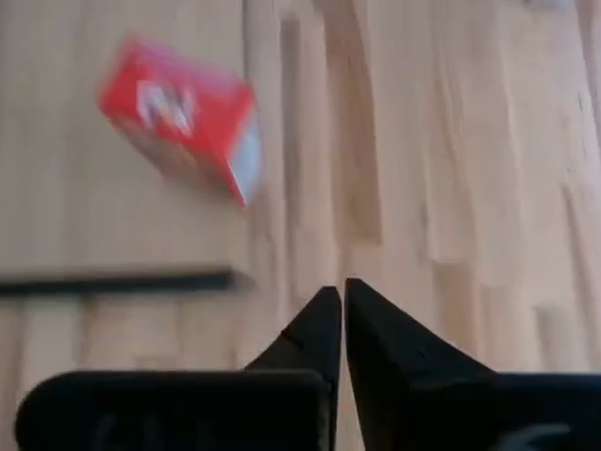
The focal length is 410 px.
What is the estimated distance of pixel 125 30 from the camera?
1.152 ft

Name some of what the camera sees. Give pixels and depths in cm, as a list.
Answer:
- box (178, 119): 20.7 cm

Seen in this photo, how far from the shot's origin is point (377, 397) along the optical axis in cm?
7.1

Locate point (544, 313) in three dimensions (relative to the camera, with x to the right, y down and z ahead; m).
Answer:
(0.223, 0.081, 0.367)

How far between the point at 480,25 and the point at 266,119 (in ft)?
0.803

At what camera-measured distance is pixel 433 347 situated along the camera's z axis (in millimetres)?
67

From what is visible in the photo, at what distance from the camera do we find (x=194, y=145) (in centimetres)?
20.7

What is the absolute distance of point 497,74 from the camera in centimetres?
40.7

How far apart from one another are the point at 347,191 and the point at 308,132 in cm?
6.8

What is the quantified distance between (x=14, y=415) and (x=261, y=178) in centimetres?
28.5

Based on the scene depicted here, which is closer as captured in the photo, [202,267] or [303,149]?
[202,267]

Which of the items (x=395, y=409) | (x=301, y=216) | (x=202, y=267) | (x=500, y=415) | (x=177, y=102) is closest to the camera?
(x=500, y=415)

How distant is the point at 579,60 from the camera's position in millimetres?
414

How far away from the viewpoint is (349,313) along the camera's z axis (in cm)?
8.5

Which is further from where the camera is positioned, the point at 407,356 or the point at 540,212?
the point at 540,212

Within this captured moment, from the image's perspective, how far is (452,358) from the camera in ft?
0.208

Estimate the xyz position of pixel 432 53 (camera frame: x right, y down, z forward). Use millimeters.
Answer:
(134, -174, 407)

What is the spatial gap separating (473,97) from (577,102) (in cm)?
10.9
